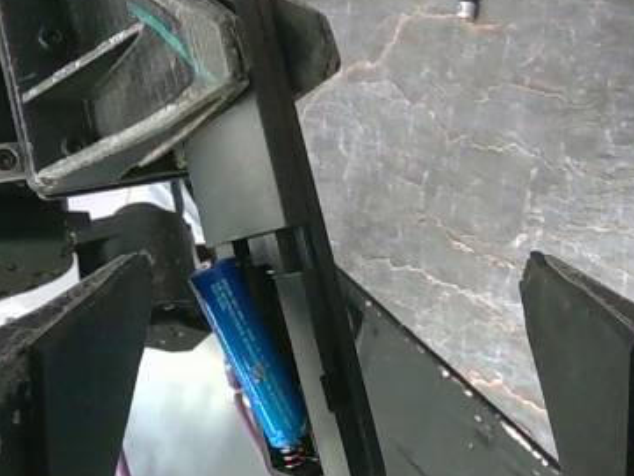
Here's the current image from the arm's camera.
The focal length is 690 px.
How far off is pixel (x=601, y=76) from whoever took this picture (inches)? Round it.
about 12 in
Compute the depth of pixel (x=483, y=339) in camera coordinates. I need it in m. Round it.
about 0.37 m
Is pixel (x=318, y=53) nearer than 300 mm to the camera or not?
yes
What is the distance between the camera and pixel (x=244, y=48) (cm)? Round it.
about 13 cm
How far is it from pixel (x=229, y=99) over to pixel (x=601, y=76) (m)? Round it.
about 0.24 m
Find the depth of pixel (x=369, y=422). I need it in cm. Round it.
about 14 cm
